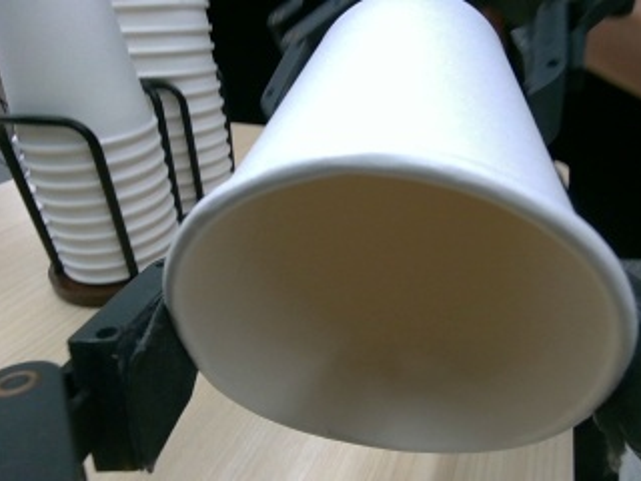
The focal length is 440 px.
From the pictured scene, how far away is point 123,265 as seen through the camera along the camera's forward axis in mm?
277

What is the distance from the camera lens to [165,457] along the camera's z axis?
0.195 metres

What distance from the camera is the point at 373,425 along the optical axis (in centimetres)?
8.3

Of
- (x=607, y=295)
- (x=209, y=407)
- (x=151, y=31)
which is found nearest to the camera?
(x=607, y=295)

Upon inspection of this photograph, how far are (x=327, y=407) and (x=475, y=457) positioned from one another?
0.134 metres

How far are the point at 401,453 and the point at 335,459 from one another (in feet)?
0.095

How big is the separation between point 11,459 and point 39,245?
0.346 meters

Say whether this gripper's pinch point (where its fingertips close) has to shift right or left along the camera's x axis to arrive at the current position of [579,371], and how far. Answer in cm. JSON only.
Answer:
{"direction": "right", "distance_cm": 2.7}

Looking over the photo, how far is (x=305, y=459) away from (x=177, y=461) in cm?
5.6

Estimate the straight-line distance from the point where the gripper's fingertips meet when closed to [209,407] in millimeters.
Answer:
143

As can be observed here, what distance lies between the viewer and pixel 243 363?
8.1 centimetres

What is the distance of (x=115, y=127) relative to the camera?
0.818ft

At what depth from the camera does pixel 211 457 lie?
19.3cm

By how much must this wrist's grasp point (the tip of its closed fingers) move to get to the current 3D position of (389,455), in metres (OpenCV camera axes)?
(0.016, 0.086, 0.074)

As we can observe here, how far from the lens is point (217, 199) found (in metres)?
0.059

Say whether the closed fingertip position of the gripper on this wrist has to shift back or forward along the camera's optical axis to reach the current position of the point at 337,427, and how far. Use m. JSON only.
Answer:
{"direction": "back", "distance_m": 0.028}

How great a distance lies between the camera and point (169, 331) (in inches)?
3.11

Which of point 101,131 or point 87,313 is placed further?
point 87,313

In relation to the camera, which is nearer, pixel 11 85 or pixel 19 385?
pixel 19 385

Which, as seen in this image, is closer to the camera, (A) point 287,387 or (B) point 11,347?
(A) point 287,387

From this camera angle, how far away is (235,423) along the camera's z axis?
20.7 cm

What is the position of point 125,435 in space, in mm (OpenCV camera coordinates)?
(-31, 31, 70)

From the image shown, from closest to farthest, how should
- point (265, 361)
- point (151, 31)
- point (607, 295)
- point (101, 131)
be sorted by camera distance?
point (607, 295) → point (265, 361) → point (101, 131) → point (151, 31)

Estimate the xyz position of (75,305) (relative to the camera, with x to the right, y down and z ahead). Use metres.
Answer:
(-0.156, 0.041, 0.282)

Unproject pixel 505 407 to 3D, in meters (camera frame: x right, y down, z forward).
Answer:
(0.033, 0.030, 0.076)

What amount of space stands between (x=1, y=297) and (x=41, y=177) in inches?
3.86
